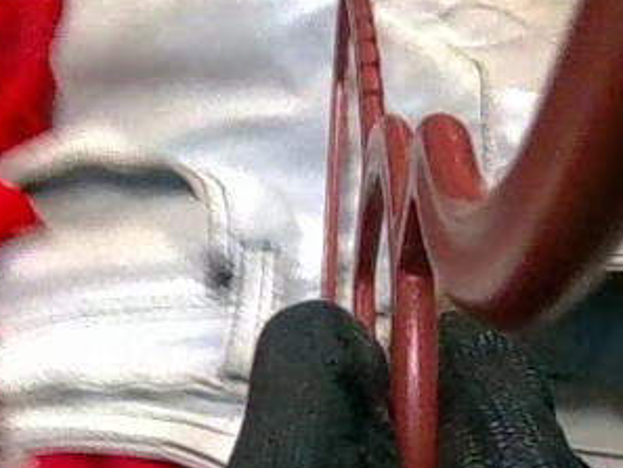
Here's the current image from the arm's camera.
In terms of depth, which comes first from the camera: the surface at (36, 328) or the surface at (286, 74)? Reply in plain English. Should be the surface at (36, 328).
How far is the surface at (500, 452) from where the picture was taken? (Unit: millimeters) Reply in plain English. It's about 64 mm away.
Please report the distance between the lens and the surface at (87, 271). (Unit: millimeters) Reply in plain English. 242 mm or so.
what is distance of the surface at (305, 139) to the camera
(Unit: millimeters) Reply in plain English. The camera is 254 mm from the surface at (305, 139).
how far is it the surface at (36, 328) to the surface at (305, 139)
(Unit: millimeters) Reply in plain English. Close to 93 mm.
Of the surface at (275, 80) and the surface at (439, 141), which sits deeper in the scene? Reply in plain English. The surface at (275, 80).
